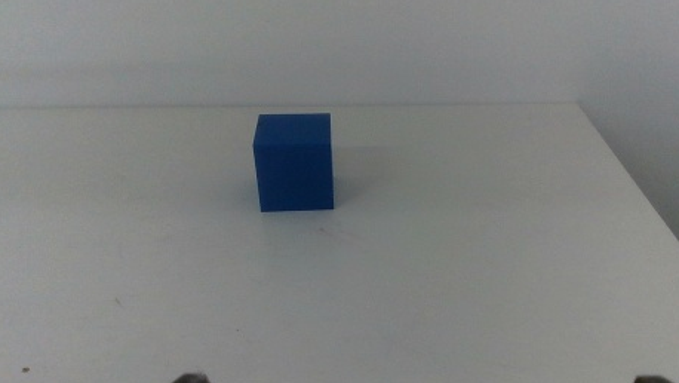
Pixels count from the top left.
Query: teleop here, will the blue cube fit between the pads at 3.9in open?
Result: yes
